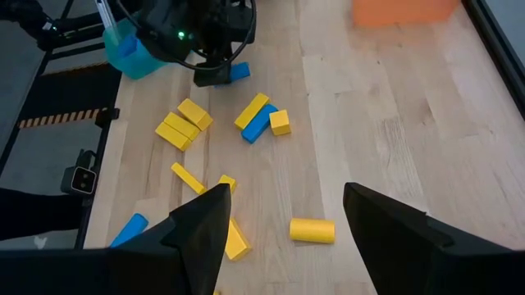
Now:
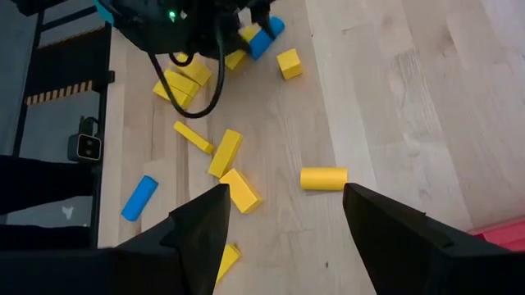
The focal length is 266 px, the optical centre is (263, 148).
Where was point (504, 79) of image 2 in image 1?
[476, 151]
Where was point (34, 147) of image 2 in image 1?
[18, 171]
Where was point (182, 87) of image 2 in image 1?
[183, 130]
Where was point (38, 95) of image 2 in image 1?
[33, 119]
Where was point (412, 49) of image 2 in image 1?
[396, 116]
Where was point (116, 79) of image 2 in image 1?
[119, 117]
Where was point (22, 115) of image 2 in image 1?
[12, 138]
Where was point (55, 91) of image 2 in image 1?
[52, 116]
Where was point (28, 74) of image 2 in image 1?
[27, 98]
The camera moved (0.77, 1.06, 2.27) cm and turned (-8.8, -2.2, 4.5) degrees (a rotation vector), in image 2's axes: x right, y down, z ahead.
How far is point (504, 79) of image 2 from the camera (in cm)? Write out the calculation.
Match in image 1: (476, 151)
Lens distortion: small
Without the rotation = (476, 151) rotated by (8.8, 2.2, -4.5) degrees = (495, 91)
Shift in y = 91 − 79 = 12 px
Pixels from centre = 91 − 148 = -57 px
Depth = (focal length × move down − pixels from centre × move ahead) / shift = (266 × 1.06 − (-57) × 2.27) / 12 = (281.96 − (-129.39)) / 12 = 411.35 / 12 = 34.3 cm
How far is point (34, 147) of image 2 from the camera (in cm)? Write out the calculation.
Match in image 1: (18, 171)
Lens distortion: small
Without the rotation = (18, 171) rotated by (8.8, 2.2, -4.5) degrees = (39, 148)
Shift in x = 39 − 34 = 5 px, too small to triangulate
Estimated depth ≈ 174.4 cm
